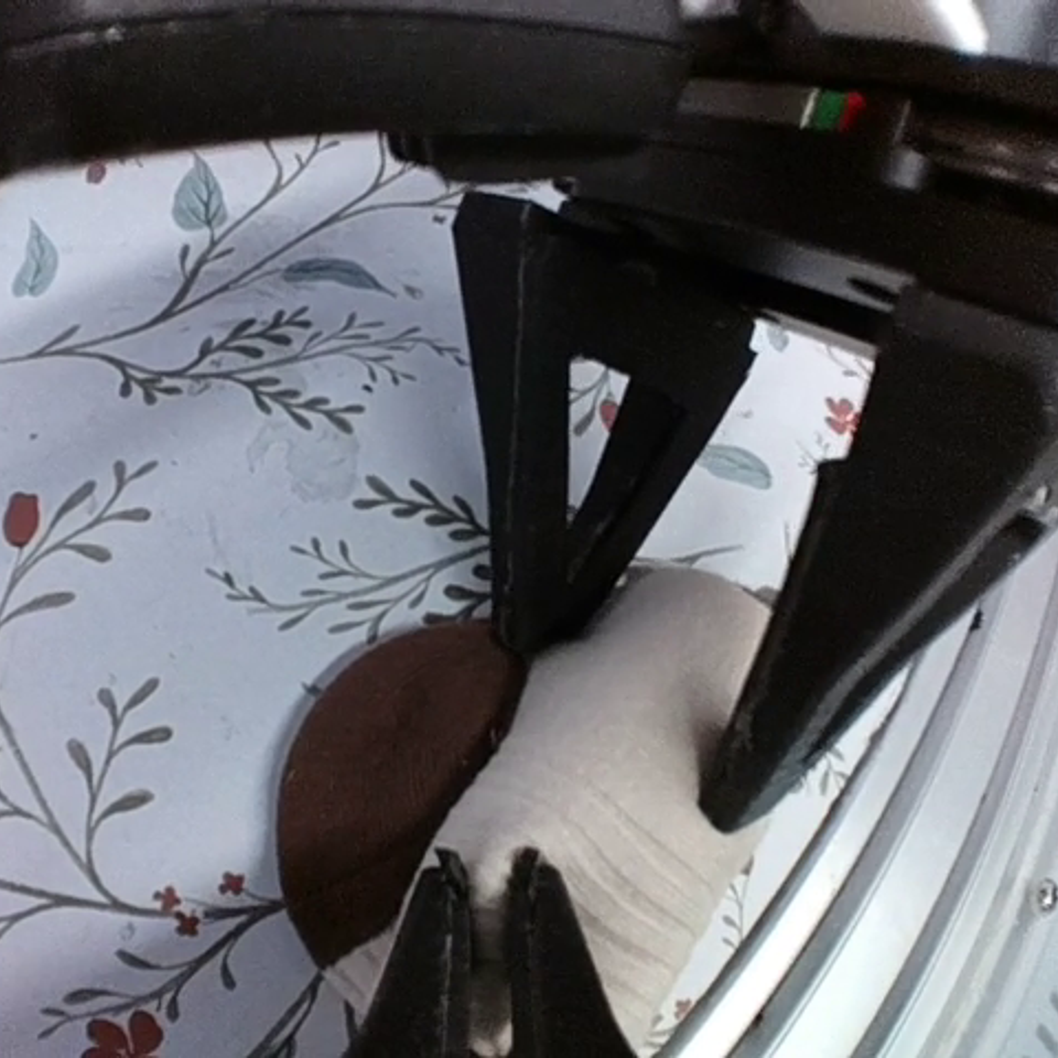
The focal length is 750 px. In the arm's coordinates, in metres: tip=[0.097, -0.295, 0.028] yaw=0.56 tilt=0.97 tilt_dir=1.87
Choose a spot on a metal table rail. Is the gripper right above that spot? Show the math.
Metal table rail: pixel (1026, 860)
Spot straight below the gripper: (491, 899)
Offset right in the image ≈ 0.167 m
Offset up in the image ≈ -0.010 m, ignoring height (the point only appears above the landing spot because of the viewpoint)
Image right, in the arm's axes = (cos(yaw), sin(yaw)) = (cos(0.56), sin(0.56)) = (0.847, 0.531)
Image up, in the arm's axes = (-sin(yaw), cos(yaw)) = (-0.531, 0.847)
Move = offset right * image right + offset up * image up = 0.167 * (0.847, 0.531) + (-0.010) * (-0.531, 0.847) = (0.147, 0.080) m
Goal = tip + move = (0.097, -0.295) + (0.147, 0.080) = (0.244, -0.215) m
Length of the move = sqrt(0.147^2 + 0.080^2) = 0.167 m
Lined up (within 0.02 m)? 0.167 >= 0.02, so no
